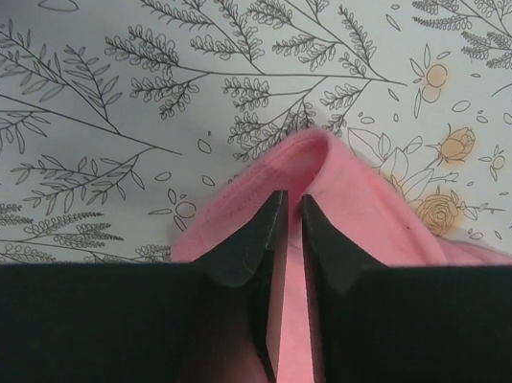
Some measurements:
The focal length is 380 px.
L/R offset from the jaws to the pink cloth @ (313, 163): Right by 9 mm.
approach-axis distance from the fingertips to the pink cloth: 19 mm.
